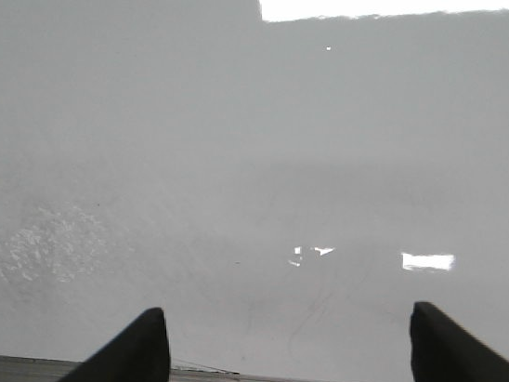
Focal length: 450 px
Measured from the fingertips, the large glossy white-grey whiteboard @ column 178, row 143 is 20.2cm away.
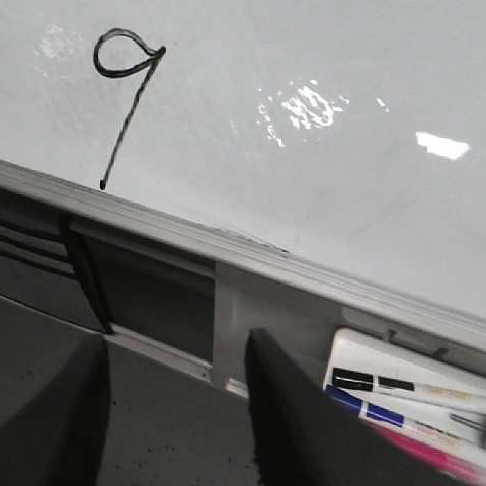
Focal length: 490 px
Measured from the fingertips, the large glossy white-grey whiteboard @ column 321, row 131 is 20.5cm away.
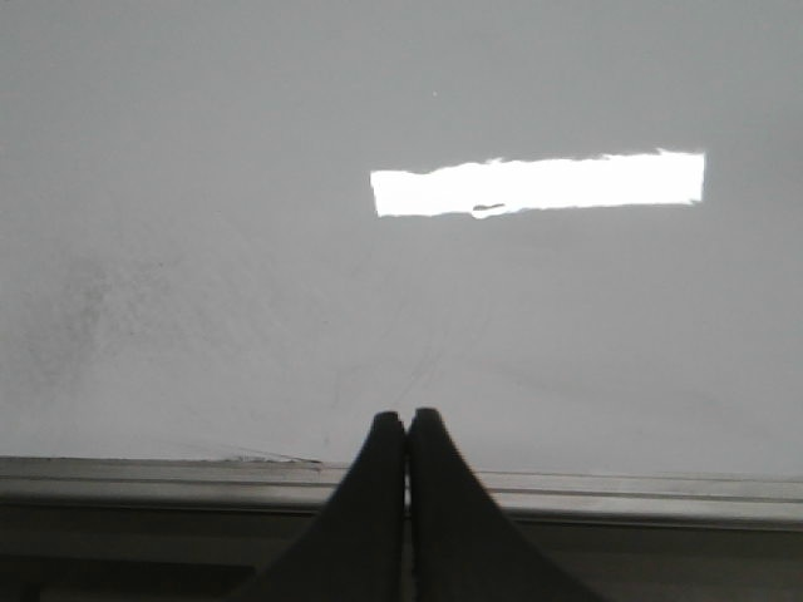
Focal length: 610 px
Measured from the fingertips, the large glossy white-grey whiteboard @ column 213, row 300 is 23.8cm away.
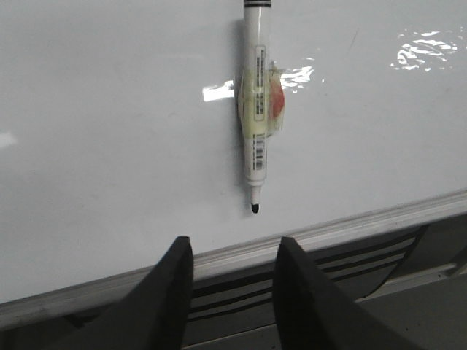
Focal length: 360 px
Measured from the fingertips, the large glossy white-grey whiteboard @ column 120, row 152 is 14.0cm away.
